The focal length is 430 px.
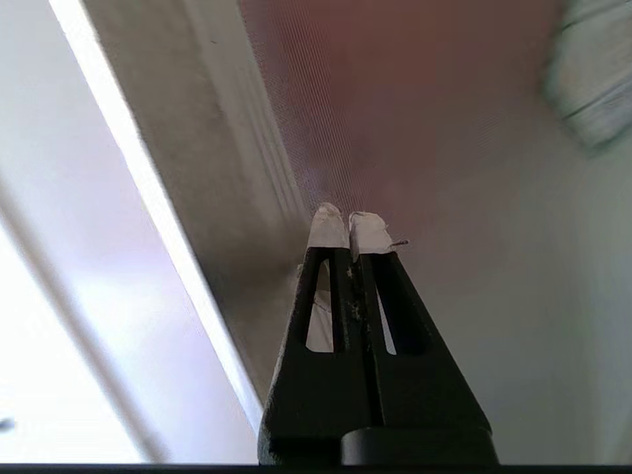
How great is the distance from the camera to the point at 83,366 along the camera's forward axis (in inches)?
45.74

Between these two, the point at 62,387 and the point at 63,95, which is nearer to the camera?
the point at 63,95

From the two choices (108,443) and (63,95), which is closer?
(63,95)

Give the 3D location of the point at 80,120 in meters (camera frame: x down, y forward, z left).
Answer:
(-0.240, 0.865, 0.486)

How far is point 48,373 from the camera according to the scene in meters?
1.195

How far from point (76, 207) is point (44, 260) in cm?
20.8

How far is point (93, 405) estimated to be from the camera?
121.2 cm

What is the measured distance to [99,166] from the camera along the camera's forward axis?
901 mm

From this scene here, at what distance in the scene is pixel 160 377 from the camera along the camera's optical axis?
114.5 centimetres

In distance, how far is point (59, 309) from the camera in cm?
110.6

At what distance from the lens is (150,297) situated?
1028mm

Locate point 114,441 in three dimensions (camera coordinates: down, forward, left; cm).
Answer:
(62.0, 126.8, 61.3)

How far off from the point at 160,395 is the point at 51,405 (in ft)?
1.252

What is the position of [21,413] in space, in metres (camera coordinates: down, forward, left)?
(0.556, 1.311, 0.931)

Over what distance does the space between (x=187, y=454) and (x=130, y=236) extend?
0.727 meters

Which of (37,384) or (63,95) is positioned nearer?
(63,95)

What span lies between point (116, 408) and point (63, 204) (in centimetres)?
63.6

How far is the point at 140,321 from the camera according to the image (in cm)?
107.0

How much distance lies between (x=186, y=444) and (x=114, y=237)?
2.223 ft

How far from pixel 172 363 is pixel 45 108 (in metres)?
0.673

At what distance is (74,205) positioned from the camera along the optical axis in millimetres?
960
